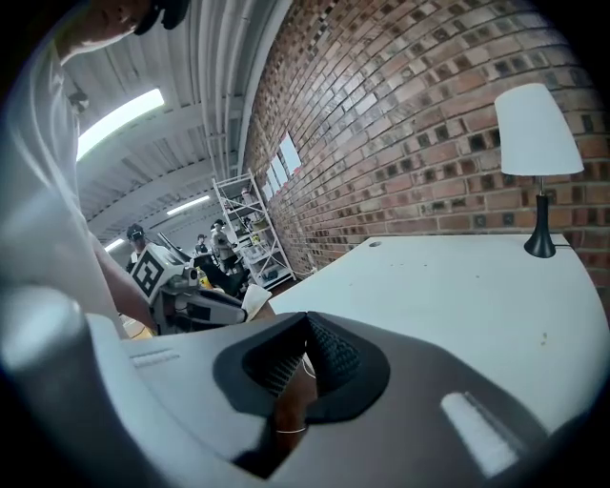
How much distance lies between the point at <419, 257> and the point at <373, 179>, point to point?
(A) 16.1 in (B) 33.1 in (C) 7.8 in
A
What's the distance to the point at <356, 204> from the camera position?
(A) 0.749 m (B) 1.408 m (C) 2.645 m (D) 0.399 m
A
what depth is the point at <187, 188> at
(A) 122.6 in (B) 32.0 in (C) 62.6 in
A
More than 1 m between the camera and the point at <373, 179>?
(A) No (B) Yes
A
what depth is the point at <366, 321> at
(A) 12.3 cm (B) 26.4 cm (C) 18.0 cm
B
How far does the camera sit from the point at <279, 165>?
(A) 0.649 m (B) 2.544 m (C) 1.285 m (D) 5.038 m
C
